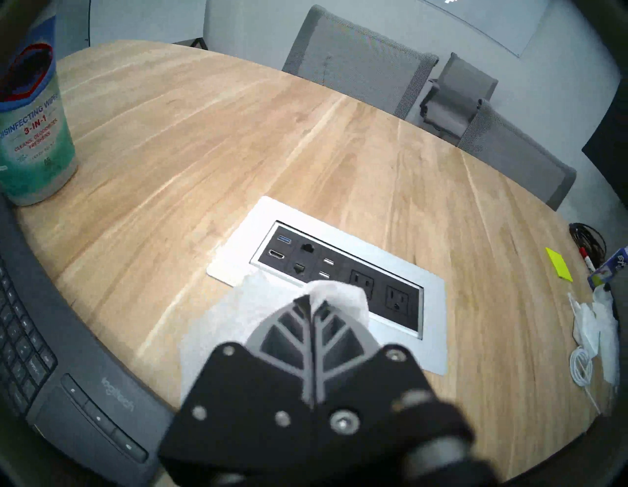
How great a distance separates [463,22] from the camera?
1416 mm

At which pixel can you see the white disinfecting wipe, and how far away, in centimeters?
[334,295], 11.7 centimeters

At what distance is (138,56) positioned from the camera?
0.471 meters

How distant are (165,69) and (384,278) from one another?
0.600 m

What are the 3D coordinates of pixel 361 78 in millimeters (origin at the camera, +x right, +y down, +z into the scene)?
(164, -507, 716)

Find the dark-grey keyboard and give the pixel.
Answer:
(41, 367)

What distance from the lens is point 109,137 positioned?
0.277 meters

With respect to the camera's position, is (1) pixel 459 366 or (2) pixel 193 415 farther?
(1) pixel 459 366

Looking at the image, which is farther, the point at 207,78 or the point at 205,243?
the point at 207,78

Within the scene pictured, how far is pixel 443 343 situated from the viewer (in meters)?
0.230

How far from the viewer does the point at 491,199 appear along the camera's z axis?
0.483 metres

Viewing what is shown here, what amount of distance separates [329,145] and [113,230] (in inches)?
13.32

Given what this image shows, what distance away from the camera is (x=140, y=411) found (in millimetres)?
118

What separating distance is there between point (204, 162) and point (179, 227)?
10.9 cm

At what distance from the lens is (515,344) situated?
0.255m

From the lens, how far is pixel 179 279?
0.197 metres

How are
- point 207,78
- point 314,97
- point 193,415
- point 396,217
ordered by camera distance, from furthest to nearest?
point 314,97
point 207,78
point 396,217
point 193,415

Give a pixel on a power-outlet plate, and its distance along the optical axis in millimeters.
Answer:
(339,272), 249 millimeters

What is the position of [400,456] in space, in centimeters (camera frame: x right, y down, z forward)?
(1.8, 4.3, 3.9)

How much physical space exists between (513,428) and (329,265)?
0.272 metres

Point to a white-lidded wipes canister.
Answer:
[32, 136]
